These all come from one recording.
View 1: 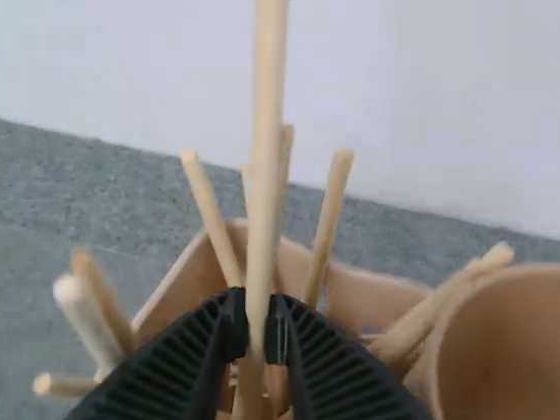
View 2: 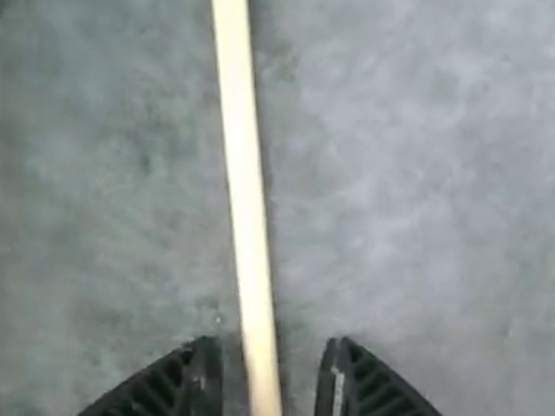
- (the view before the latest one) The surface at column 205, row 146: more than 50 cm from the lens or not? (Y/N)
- N
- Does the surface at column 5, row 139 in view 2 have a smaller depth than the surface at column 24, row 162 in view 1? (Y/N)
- Y
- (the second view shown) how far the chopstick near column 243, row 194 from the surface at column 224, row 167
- 0.6 cm
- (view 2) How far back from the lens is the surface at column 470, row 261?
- 12.8 cm
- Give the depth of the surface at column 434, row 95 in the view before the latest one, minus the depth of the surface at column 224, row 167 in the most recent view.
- 20.0 cm
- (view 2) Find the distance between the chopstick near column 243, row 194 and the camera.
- 11.8 cm
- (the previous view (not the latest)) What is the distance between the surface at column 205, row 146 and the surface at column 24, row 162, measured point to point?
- 13.7 cm
